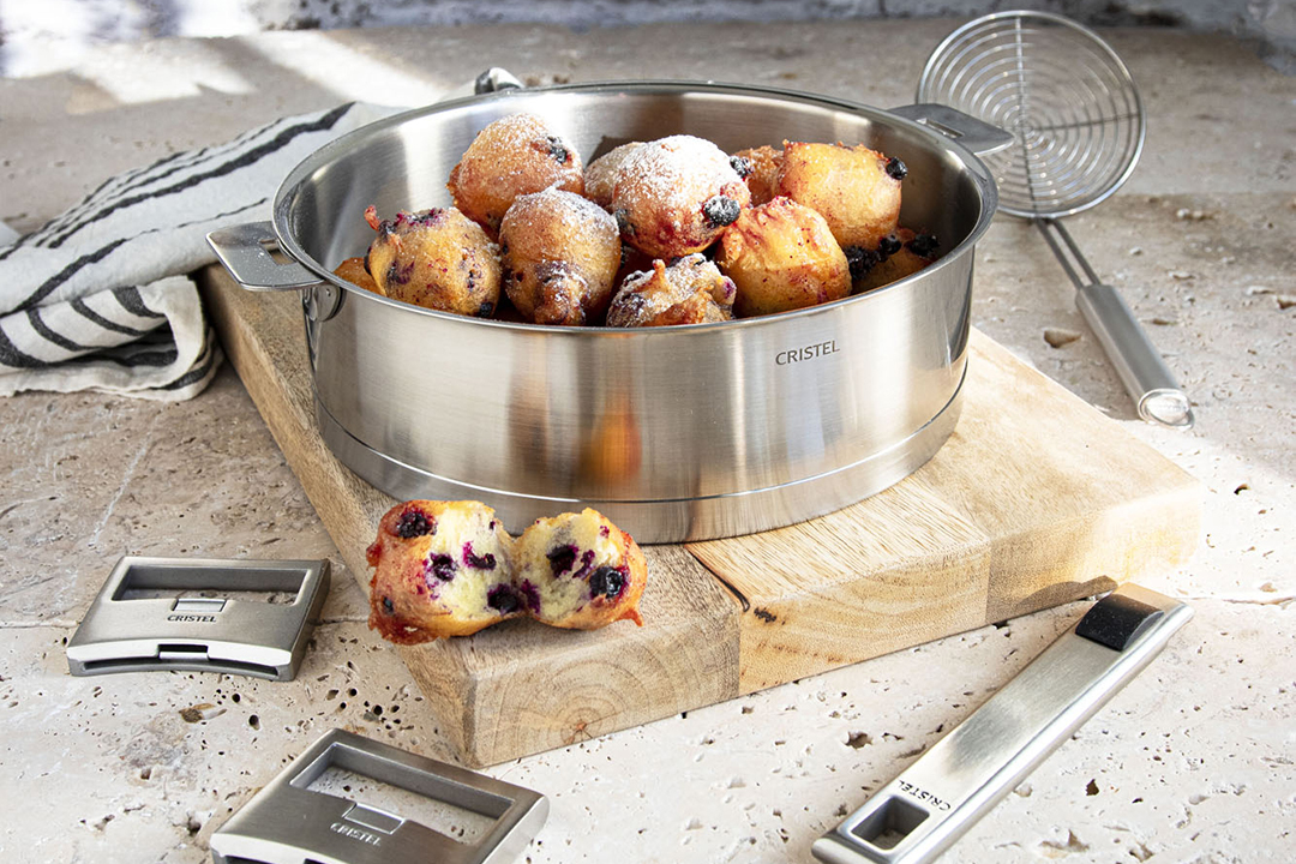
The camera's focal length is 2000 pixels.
The pile of beignets has a depth from the camera of 66 cm.
Looking through the camera, the spot at 558,160 is about 69 cm away.
From the look of it, the stainless steel pan is 60 cm from the camera.
Of the spot at 819,622 and the stainless steel handle grip at 1122,339, the one nearer the lens is the spot at 819,622.
From the lens, the spot at 881,423 is about 65 cm away.
